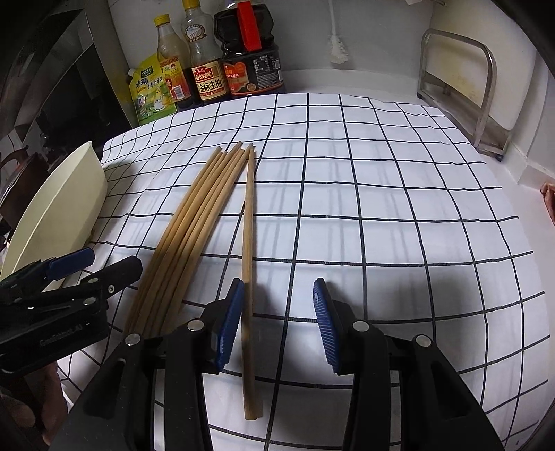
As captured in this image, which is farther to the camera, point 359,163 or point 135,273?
point 359,163

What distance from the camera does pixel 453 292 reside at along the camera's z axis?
0.105m

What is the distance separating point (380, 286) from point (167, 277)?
5.86 inches

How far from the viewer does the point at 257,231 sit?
6.29 inches

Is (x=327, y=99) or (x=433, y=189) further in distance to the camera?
(x=327, y=99)

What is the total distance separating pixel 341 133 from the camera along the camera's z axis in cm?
22.2

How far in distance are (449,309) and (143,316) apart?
21.2 centimetres

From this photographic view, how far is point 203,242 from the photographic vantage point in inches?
6.22

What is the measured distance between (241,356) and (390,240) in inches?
4.92

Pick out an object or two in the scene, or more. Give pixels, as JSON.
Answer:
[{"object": "metal rack", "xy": [465, 90]}]

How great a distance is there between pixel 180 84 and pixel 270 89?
18.7cm

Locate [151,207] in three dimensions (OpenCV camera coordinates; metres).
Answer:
(-0.138, -0.032, 0.200)

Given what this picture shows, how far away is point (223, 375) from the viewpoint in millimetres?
103

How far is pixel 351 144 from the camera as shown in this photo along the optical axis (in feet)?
0.683

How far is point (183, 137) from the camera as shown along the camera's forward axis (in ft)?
0.934

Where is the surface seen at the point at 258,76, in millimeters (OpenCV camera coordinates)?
(-33, -261, 273)

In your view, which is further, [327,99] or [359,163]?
[327,99]

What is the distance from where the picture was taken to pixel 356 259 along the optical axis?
0.135m
